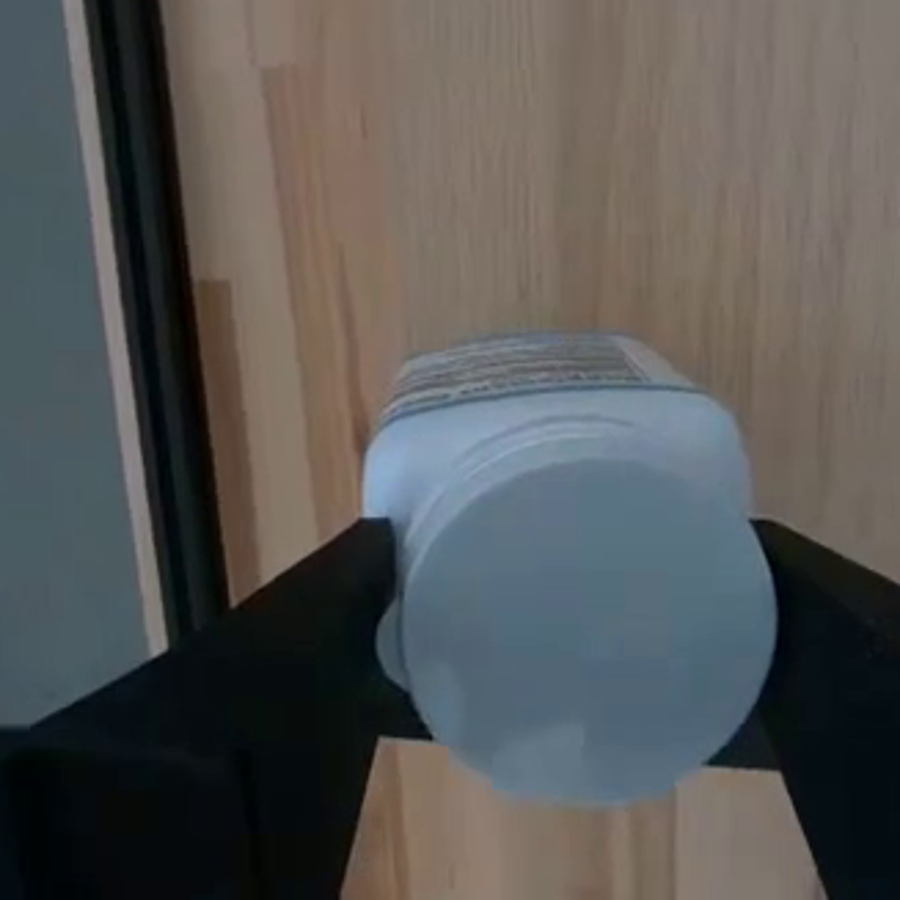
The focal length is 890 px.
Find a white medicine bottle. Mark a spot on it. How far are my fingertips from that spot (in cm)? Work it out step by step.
Where the fingertips would meet: at (581, 569), depth ≈ 11.0 cm
White medicine bottle: at (562, 601), depth ≈ 9.0 cm
Forward = object depth − fingertip depth = 9.0 − 11.0 = -2.0 cm
Right of the fingertips ≈ -0.4 cm
Down from the fingertips ≈ 0.0 cm
Distance = √(forward² + right² + down²) = √((-2.0)² + (-0.4)² + 0.0²) = 2.0 cm
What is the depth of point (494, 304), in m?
0.174
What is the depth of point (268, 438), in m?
0.348
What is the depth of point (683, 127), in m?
0.162
